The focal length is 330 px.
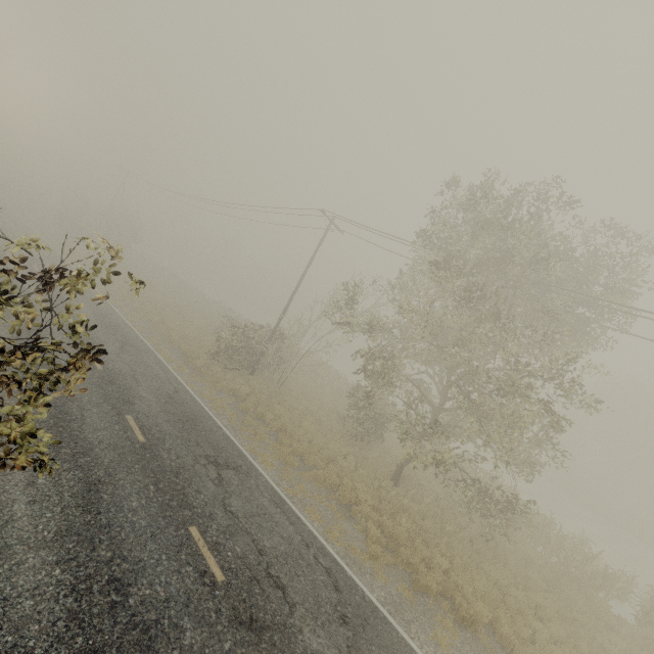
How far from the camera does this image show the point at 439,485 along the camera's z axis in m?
18.7

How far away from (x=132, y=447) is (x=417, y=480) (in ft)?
47.4

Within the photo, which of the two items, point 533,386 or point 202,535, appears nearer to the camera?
point 202,535

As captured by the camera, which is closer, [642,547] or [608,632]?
[608,632]

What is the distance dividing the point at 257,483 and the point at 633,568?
28.6 m

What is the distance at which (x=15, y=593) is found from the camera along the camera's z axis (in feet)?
16.9

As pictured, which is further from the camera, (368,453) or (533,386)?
(368,453)

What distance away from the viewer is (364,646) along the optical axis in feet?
22.8

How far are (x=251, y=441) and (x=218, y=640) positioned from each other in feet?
26.7

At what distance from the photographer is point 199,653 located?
213 inches

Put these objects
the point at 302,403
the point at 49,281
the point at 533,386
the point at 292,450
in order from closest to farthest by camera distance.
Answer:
the point at 49,281 → the point at 533,386 → the point at 292,450 → the point at 302,403

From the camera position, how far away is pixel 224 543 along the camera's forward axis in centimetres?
777

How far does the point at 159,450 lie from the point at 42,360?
271 inches

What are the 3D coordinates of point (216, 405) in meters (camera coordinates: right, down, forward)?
(-5.18, 3.65, 15.27)

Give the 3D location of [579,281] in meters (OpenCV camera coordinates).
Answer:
(9.69, -1.74, 12.53)

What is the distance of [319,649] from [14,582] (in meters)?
5.46

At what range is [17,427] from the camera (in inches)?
148

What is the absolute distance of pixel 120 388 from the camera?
40.5 ft

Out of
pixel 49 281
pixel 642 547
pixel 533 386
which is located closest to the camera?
pixel 49 281

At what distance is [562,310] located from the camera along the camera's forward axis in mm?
12797

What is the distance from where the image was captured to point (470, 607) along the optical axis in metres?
9.34

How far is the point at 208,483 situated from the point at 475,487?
33.3ft
